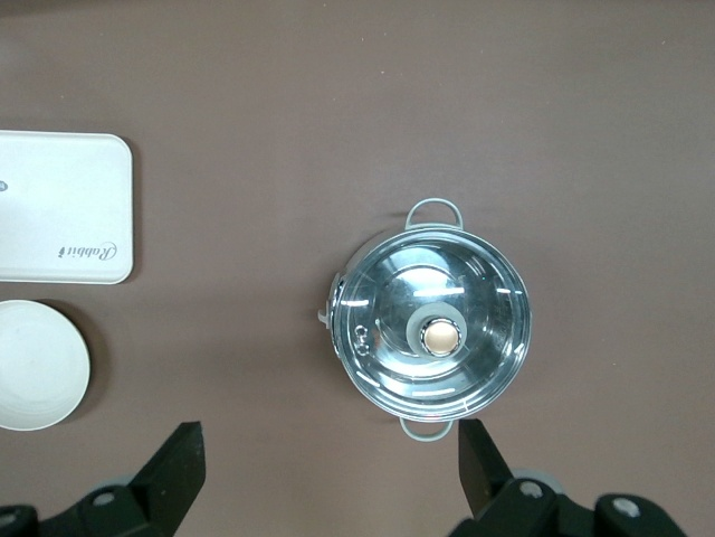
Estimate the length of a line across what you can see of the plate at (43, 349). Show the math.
Actual span ~ 18.5 cm
Edges: (45, 305), (45, 426)
Apparent span = 426 - 305 = 121 px
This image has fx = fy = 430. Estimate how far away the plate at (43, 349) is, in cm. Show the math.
Distance from the camera = focal length * actual span / apparent span = 430 * 18.5 / 121 = 65.7 cm
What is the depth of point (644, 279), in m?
0.659
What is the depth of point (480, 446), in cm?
12.6
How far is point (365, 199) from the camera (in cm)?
64.6
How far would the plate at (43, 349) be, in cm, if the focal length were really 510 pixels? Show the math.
Distance from the camera = focal length * actual span / apparent span = 510 * 18.5 / 121 = 78.0 cm
